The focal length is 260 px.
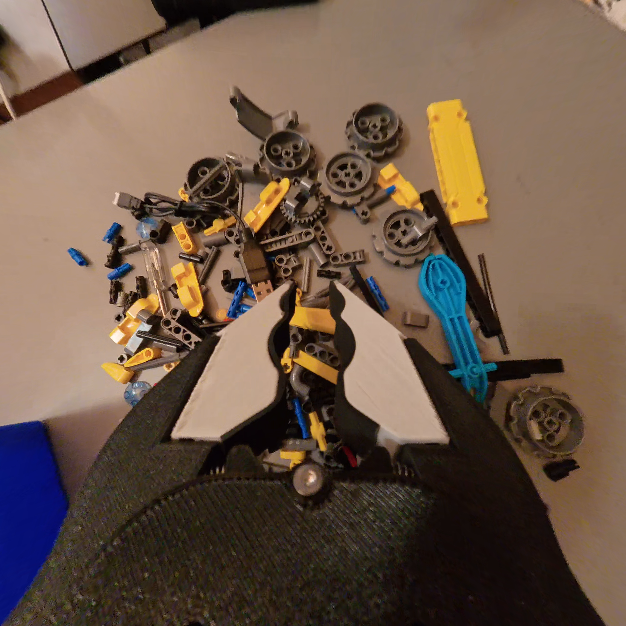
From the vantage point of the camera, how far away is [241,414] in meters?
0.068

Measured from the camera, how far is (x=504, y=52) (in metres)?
0.193

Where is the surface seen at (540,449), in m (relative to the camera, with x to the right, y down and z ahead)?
(0.124, 0.075, 0.143)

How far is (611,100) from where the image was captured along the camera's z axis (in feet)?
0.600

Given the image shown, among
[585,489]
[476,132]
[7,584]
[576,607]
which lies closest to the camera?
[576,607]

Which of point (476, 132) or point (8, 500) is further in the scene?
point (476, 132)

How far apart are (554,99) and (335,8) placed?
17.8 cm

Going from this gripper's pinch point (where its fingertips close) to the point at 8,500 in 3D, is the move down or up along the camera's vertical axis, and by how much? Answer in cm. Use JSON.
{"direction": "down", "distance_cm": 11.2}

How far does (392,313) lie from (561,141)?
0.169 meters

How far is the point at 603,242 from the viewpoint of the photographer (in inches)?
6.68

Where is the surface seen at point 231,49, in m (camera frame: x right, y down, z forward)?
(-0.064, -0.208, 0.207)

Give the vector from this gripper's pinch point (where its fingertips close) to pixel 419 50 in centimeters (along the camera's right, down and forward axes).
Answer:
(8.0, -18.3, 4.5)

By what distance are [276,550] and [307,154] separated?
203mm

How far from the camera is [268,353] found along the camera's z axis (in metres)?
0.087

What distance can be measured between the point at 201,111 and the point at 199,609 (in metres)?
0.264

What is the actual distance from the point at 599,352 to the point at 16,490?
34.2 centimetres

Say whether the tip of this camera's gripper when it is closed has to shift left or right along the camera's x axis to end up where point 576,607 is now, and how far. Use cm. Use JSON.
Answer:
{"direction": "right", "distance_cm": 4.1}

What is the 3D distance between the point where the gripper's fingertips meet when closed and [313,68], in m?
0.179

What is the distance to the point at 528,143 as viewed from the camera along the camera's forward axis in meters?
0.182

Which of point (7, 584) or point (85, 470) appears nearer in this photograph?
point (7, 584)

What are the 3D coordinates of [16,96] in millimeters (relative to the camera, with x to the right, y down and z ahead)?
(-238, -174, 211)

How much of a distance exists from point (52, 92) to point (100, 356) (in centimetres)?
22.7

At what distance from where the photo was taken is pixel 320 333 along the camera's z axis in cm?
16.3

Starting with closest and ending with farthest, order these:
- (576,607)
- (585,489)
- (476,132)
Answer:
1. (576,607)
2. (585,489)
3. (476,132)

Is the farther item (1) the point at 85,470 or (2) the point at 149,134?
(2) the point at 149,134

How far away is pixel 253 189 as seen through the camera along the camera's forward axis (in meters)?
0.178

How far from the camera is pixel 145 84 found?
0.676ft
